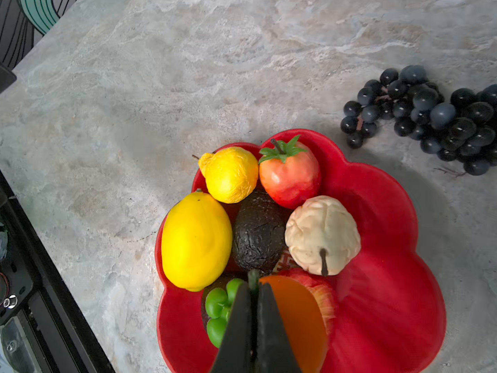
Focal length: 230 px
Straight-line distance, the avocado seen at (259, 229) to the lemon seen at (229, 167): 62 mm.
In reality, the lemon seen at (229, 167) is 51 mm wide.
